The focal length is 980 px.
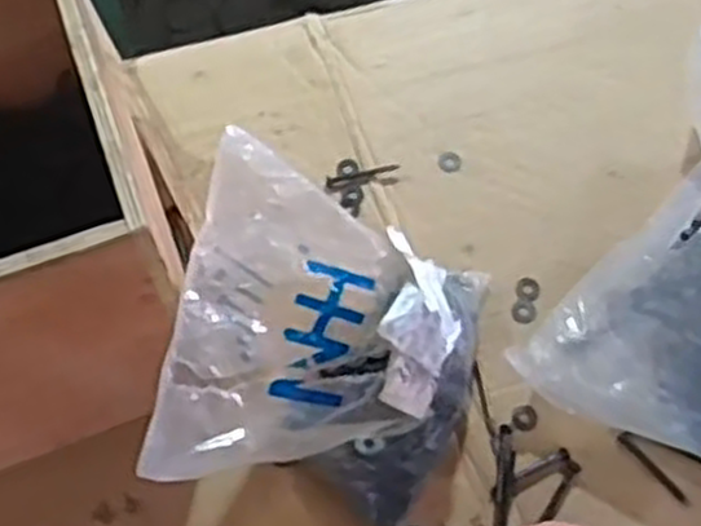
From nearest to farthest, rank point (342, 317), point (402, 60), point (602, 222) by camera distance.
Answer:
point (342, 317) → point (602, 222) → point (402, 60)

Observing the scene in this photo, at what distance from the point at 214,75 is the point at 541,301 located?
1.172 ft

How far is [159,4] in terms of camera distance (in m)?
1.996

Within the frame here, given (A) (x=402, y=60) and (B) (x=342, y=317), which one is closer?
(B) (x=342, y=317)

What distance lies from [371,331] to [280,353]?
61 millimetres

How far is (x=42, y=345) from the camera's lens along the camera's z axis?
1.962 ft

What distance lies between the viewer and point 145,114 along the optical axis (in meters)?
0.847

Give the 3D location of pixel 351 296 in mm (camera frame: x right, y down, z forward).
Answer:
(1, 21, 631)

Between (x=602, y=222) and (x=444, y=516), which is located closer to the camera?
(x=444, y=516)

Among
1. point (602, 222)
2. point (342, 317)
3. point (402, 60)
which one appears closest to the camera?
point (342, 317)

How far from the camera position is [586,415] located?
2.226 ft

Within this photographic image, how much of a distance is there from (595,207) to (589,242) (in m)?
0.036

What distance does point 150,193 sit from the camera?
80.2 cm

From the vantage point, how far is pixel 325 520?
682mm

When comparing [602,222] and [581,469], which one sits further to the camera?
[602,222]

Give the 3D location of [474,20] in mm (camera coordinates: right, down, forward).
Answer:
(116, -229, 903)

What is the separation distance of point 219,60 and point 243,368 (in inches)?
14.72

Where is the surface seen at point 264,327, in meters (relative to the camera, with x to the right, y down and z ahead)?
(-0.053, 0.040, 0.617)

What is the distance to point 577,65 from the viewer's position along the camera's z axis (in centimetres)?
86.3

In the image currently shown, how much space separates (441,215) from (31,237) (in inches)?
12.70

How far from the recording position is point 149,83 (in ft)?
2.861

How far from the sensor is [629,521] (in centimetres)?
66.4

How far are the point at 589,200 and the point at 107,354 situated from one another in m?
0.399
